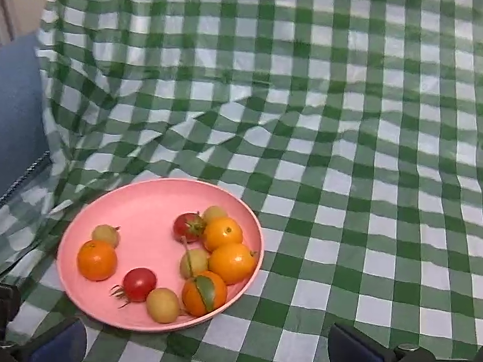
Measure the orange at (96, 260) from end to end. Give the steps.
Physical span ≈ 3.9 cm
Endpoints: (96, 240), (96, 281)
Span in the image = 281 - 240 = 41 px
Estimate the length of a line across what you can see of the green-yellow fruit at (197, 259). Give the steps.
Physical span ≈ 3.1 cm
Endpoints: (179, 269), (209, 254)
Span in the image = √((209 - 179)² + (269 - 254)²) = 34 px
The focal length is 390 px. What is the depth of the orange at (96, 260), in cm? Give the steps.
Distance = focal length × physical span / span in the image = 390 × 3.9 / 41 = 37.1 cm
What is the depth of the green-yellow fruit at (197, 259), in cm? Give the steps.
Distance = focal length × physical span / span in the image = 390 × 3.1 / 34 = 35.6 cm
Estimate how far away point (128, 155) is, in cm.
51.3
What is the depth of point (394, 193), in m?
0.435
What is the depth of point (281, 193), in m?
0.453
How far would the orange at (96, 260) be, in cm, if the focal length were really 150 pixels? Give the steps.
Distance = focal length × physical span / span in the image = 150 × 3.9 / 41 = 14.3 cm
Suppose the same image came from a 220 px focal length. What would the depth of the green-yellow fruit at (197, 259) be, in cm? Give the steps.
Distance = focal length × physical span / span in the image = 220 × 3.1 / 34 = 20.1 cm
